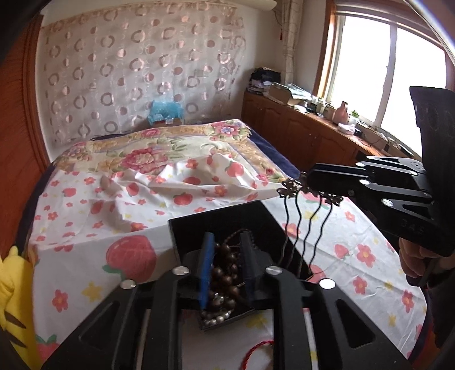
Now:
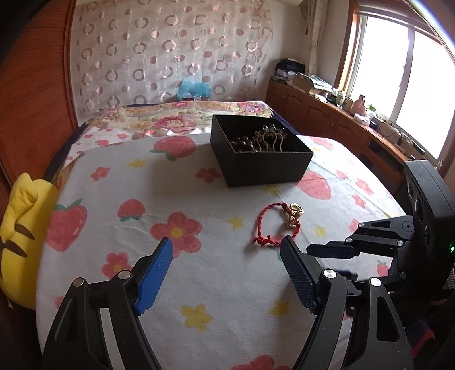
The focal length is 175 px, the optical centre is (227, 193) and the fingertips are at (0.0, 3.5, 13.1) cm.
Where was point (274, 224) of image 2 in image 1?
[260, 366]
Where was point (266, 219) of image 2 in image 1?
[251, 363]
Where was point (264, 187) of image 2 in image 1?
[247, 320]
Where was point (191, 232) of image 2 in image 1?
out of view
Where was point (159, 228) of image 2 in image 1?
out of view
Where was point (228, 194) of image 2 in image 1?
[205, 343]
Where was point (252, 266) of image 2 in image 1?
out of view
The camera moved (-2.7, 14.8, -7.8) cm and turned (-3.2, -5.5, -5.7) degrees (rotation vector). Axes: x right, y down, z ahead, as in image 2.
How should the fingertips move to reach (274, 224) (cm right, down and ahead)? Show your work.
Same point in image 1: (260, 366)
Lens distortion: too large to triangulate
Depth by eye ≈ 20.1 cm
Right of the camera ≈ 5.6 cm
Down from the camera ≈ 3.7 cm
Offset = (right, down, depth) − fingertips = (5.6, 3.7, 20.1) − (0.0, 3.5, 13.1) = (5.6, 0.2, 7.0) cm
Between the fingers? no
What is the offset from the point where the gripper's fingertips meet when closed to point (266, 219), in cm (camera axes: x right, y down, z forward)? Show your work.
Same point in image 1: (251, 363)
Lens distortion: too large to triangulate
Depth by eye ≈ 20.6 cm
Right of the camera = (x − centre x) × depth ÷ focal length = (266 − 227) × 20.6 ÷ 175 = 4.6 cm
Down from the camera = (y − centre y) × depth ÷ focal length = (219 − 193) × 20.6 ÷ 175 = 3.1 cm
Offset = (right, down, depth) − fingertips = (4.6, 3.1, 20.6) − (0.0, 3.5, 13.1) = (4.6, -0.4, 7.5) cm
Between the fingers? no
